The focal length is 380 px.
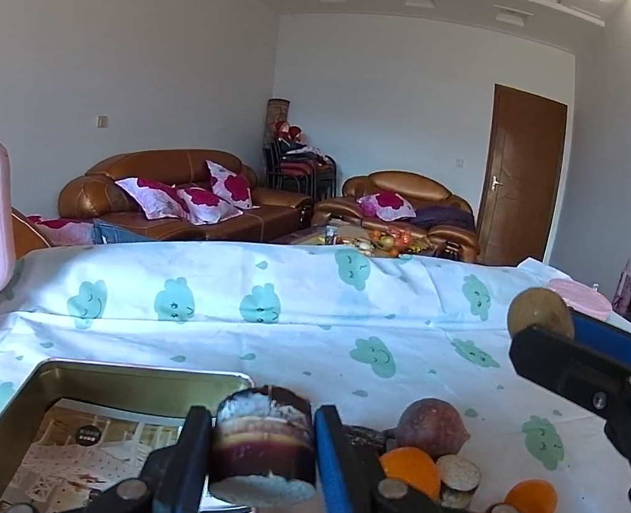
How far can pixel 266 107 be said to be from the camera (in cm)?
437.8

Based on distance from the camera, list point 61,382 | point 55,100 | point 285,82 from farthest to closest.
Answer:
point 285,82
point 55,100
point 61,382

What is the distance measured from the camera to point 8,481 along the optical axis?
139mm

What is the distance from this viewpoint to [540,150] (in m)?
3.66

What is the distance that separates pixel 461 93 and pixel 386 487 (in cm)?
452.0

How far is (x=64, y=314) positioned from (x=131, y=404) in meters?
0.18

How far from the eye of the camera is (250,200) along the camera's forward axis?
319.8cm

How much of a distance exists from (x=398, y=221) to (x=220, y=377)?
327.3 cm

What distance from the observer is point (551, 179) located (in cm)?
368.8

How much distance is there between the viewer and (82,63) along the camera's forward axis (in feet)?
6.63

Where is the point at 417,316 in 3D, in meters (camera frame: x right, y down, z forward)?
(0.124, 0.069, 0.444)

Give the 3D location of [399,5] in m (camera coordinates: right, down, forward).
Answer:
(1.028, -2.828, 3.537)

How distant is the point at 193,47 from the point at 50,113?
1.62m

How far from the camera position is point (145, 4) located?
2.37 metres

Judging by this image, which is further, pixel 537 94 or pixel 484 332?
pixel 537 94

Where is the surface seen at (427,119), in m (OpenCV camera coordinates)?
(1.282, -1.567, 4.004)

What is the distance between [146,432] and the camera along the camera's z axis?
8.44 inches

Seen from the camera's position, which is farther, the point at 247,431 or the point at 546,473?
the point at 546,473

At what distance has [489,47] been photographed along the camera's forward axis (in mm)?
3579

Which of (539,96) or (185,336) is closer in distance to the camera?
(185,336)

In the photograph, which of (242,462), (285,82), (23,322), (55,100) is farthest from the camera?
(285,82)

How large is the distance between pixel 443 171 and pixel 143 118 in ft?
10.07

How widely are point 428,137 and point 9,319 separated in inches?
169.45
